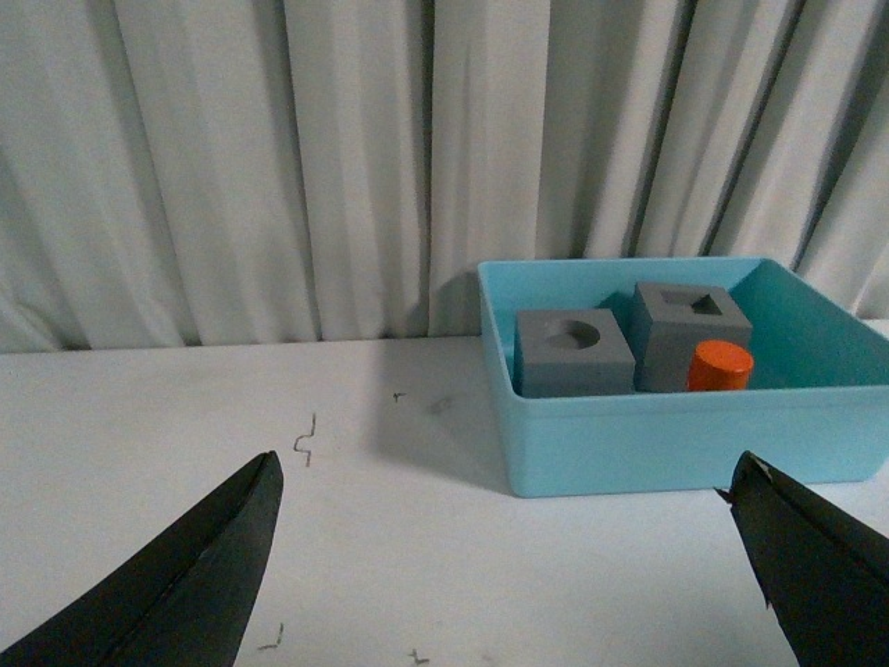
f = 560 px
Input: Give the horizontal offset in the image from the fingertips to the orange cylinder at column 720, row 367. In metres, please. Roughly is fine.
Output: 0.21 m to the right
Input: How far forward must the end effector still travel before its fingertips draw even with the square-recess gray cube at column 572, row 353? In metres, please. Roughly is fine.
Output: about 0.31 m
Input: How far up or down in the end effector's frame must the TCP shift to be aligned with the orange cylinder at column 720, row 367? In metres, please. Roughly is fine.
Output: 0.16 m down
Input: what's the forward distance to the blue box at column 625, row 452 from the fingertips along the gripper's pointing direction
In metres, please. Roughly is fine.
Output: about 0.23 m
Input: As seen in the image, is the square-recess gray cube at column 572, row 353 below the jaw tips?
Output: no
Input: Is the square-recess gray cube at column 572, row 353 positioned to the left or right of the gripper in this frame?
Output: right
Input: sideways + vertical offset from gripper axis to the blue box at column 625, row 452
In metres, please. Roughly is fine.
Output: 0.12 m to the right and 0.20 m down
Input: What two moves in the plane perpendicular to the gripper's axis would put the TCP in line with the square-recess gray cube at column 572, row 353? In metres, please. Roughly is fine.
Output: 0.10 m to the right and 0.16 m down
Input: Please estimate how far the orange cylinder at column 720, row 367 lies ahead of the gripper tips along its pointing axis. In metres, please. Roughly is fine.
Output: about 0.29 m
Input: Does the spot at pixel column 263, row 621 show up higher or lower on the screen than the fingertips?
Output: lower
